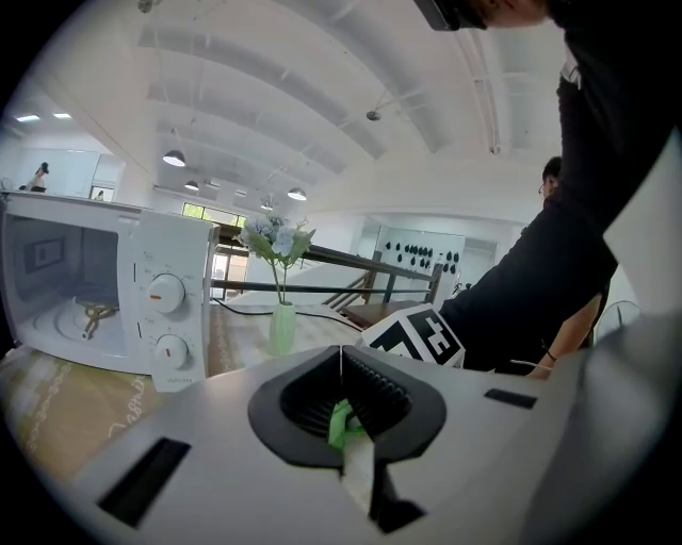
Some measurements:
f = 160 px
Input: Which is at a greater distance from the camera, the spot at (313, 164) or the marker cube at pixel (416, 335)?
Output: The spot at (313, 164) lies farther out.
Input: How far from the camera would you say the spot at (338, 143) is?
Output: Close to 10.1 ft.
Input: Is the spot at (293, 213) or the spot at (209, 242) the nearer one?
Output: The nearer one is the spot at (209, 242).
